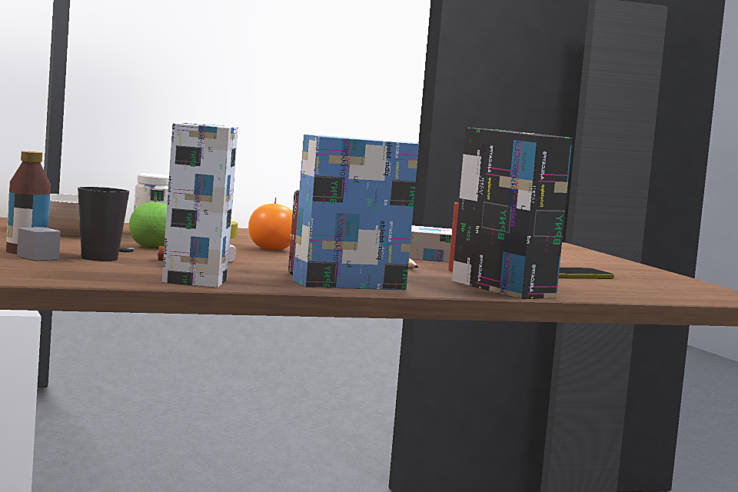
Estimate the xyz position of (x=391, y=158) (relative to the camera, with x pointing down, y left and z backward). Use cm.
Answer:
(-12.0, -3.1, -188.5)

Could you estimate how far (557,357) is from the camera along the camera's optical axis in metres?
3.529

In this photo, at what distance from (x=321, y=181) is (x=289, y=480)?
198.8cm

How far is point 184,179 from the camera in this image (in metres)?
1.785

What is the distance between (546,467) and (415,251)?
1453mm

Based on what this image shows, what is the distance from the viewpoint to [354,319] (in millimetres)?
6386

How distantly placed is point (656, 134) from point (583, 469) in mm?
925

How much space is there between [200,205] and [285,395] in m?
2.976

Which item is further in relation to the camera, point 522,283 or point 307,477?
point 307,477

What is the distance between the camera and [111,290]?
1.718 m

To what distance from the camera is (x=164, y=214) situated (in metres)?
2.120

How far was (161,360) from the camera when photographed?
5.107 metres

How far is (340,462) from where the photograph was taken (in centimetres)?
392.5

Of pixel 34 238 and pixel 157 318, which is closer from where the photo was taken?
pixel 34 238

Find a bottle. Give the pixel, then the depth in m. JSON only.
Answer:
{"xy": [28, 198], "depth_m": 1.945}

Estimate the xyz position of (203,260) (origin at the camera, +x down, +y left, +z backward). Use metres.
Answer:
(0.020, 0.216, -1.795)

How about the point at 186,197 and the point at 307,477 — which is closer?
the point at 186,197

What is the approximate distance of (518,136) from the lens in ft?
6.332
